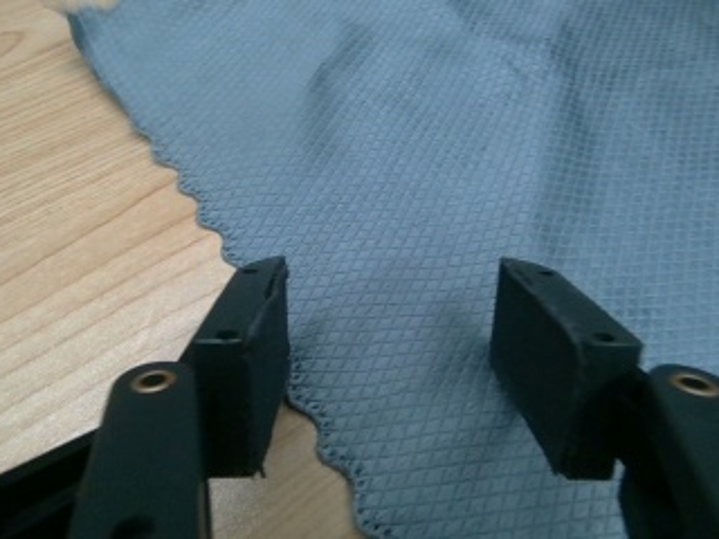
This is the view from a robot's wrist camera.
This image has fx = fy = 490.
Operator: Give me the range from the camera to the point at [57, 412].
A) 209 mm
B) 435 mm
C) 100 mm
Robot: C)
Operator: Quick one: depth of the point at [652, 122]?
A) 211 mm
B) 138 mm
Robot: B)
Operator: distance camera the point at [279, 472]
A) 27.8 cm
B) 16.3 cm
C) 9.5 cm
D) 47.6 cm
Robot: C)
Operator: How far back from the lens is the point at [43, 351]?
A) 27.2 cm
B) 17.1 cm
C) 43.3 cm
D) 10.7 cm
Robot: D)
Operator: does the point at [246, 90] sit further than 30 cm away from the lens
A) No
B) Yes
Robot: A)
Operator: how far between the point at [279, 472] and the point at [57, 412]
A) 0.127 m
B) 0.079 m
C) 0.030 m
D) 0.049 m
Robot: D)
